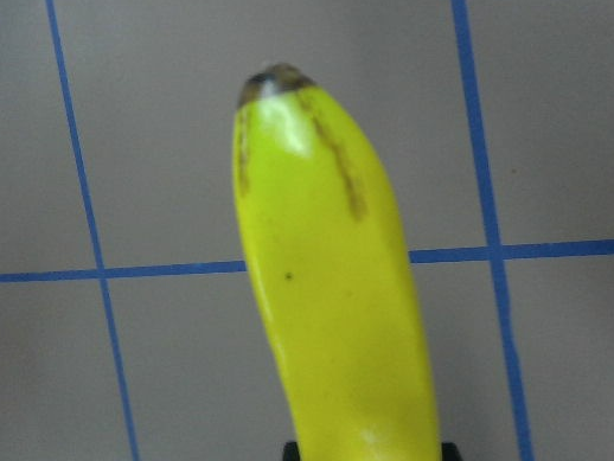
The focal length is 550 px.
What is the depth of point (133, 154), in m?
0.527
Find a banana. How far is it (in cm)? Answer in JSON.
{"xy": [315, 203], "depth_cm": 10.9}
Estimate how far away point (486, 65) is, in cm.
38.0
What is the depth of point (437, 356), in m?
0.418
